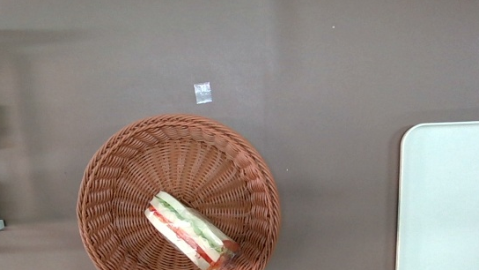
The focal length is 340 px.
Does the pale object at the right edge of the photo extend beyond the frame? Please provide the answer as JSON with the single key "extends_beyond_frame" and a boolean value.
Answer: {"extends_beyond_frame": true}
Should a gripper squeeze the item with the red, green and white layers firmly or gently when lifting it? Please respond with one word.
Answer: Gently
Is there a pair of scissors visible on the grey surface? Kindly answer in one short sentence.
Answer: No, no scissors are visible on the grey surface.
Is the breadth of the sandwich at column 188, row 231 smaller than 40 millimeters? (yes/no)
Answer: no
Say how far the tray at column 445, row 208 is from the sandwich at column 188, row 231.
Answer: about 409 millimeters
